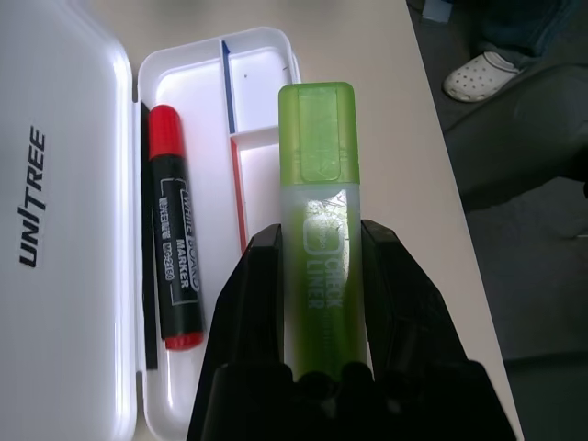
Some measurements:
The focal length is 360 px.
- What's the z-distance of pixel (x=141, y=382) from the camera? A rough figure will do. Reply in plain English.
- 158 millimetres or so.
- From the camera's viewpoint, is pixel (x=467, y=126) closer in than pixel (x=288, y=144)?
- No.
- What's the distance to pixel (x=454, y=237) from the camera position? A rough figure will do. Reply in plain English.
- 165 millimetres.
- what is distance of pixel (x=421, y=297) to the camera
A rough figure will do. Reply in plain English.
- Close to 83 millimetres.
